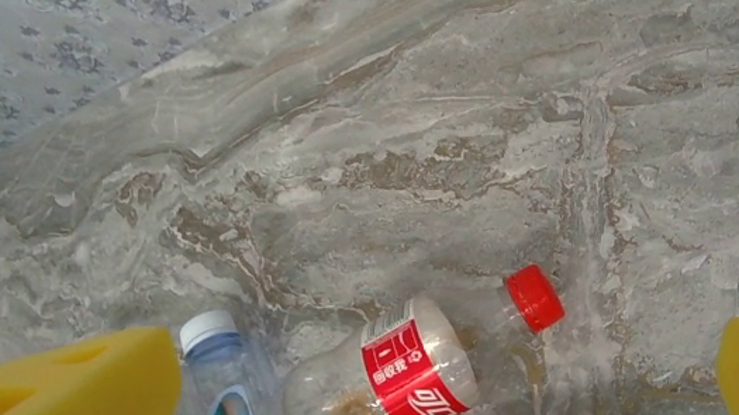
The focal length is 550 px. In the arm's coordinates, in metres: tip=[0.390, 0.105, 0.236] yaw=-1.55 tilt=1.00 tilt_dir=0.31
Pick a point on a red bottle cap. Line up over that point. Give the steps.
Red bottle cap: at (532, 291)
Spot straight below the gripper: (626, 402)
Gap right in the image ≈ -0.029 m
Gap up in the image ≈ 0.048 m
Image right, in the arm's axes = (cos(yaw), sin(yaw)) = (cos(-1.55), sin(-1.55)) = (0.021, -1.000)
Image up, in the arm's axes = (-sin(yaw), cos(yaw)) = (1.000, 0.021)
Move = gap right × image right + gap up × image up = -0.029 × (0.021, -1.000) + 0.048 × (1.000, 0.021) = (0.047, 0.030) m
New position = tip + move = (0.390, 0.105) + (0.047, 0.030) = (0.437, 0.135) m
Distance to move = √(0.047² + 0.030²) = 0.056 m
Lined up before moving (within 0.02 m)? 0.056 ≥ 0.02, so no
